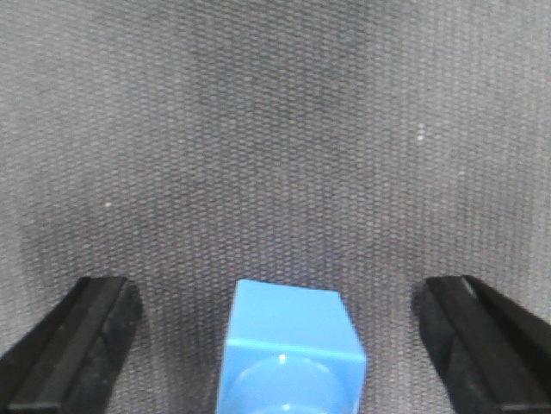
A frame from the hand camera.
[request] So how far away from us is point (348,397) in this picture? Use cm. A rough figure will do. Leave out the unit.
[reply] 9
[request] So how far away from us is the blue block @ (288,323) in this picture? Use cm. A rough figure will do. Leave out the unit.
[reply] 10
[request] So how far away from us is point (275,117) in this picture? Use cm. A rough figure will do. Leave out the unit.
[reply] 12
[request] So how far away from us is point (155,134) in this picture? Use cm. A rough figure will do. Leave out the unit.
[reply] 13
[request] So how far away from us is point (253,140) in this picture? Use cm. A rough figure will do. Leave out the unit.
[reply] 12
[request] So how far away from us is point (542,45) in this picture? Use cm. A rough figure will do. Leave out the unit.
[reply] 12
